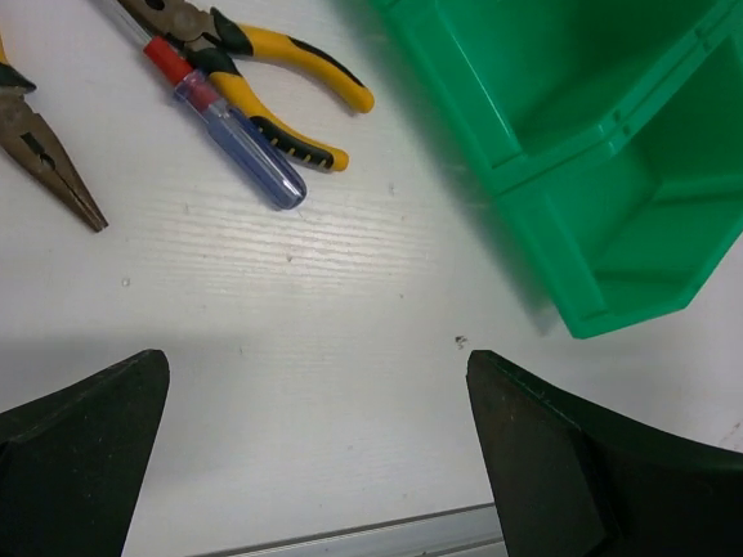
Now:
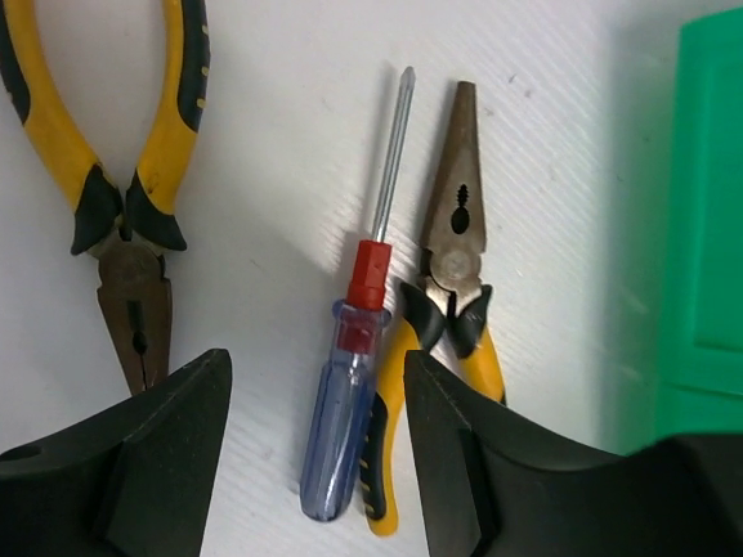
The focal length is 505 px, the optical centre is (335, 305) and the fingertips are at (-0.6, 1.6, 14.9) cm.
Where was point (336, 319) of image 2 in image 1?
[181, 97]
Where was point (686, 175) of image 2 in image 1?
out of view
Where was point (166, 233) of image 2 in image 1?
[15, 78]
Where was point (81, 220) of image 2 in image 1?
out of view
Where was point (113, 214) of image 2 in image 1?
out of view
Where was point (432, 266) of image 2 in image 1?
[177, 37]
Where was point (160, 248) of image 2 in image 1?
[18, 90]
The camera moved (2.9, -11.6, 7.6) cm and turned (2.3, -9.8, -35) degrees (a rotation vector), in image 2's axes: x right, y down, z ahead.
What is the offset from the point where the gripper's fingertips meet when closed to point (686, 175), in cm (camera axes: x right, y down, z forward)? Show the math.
In image 1: out of view, so can't triangulate
Estimated depth: about 16.2 cm
Right of the camera: about 11.5 cm
Down from the camera: about -4.2 cm
Offset = (right, down, depth) - fingertips = (11.5, -4.2, 16.2) - (-0.6, 1.6, 14.9) = (12.1, -5.8, 1.3) cm
Between the fingers? no
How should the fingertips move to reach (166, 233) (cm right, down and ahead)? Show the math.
In image 1: (15, 78)
Lens distortion: small
Corrected for the turn = (15, 78) rotated by (-2.3, 9.8, 35) degrees = (286, 8)
Disparity in y = 8 - 233 = -225 px
Pixels from centre = 8 - 305 = -297 px
Depth = (focal length * move down - pixels from centre * move ahead) / disparity = (505 * (-11.6) - (-297) * 7.6) / (-225) = (-5858 - (-2257.2)) / (-225) = -3600.8 / (-225) = 16.0 cm
Right of the camera = (x - centre x) * depth / focal length = (166 - 335) * 16.0 / 505 = -5.4 cm
Down from the camera = (y - centre y) * depth / focal length = (233 - 305) * 16.0 / 505 = -2.3 cm
Offset = (right, down, depth) - fingertips = (-5.4, -2.3, 16.0) - (-0.6, 1.6, 14.9) = (-4.8, -3.9, 1.1) cm
Between the fingers? no
